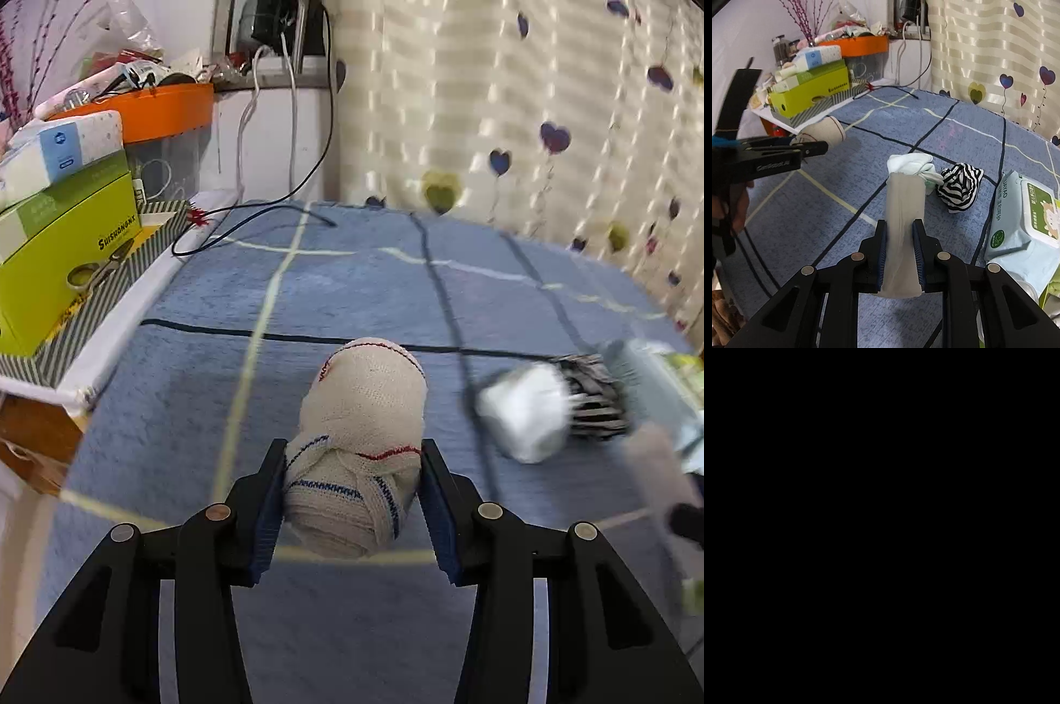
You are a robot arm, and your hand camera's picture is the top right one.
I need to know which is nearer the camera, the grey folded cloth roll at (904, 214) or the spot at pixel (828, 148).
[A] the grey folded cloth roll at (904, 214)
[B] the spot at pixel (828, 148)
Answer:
A
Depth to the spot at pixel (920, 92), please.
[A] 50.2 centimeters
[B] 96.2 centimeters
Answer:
A
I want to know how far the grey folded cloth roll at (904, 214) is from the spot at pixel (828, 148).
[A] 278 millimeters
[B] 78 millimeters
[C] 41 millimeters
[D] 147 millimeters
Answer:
D
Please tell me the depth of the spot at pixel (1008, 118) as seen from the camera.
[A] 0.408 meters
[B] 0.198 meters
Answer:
A
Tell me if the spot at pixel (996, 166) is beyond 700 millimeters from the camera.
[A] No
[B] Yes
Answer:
A
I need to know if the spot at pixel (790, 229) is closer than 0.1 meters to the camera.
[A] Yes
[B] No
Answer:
B
